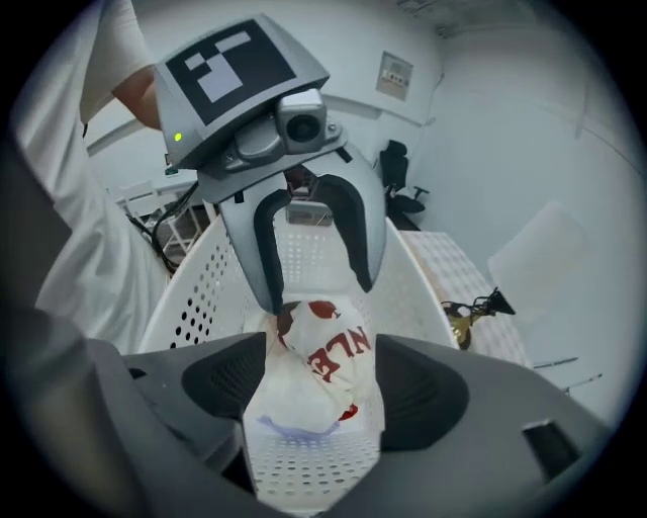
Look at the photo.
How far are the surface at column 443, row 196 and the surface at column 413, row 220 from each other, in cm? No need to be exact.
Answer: roughly 57 centimetres
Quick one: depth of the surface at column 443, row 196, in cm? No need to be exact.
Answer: roughly 154 centimetres
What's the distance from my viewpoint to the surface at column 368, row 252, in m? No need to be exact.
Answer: roughly 0.12 metres
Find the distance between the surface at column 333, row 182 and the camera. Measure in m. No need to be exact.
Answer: roughly 0.11 metres
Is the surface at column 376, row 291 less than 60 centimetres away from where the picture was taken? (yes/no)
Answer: yes
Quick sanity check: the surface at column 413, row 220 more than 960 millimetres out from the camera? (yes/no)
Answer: yes
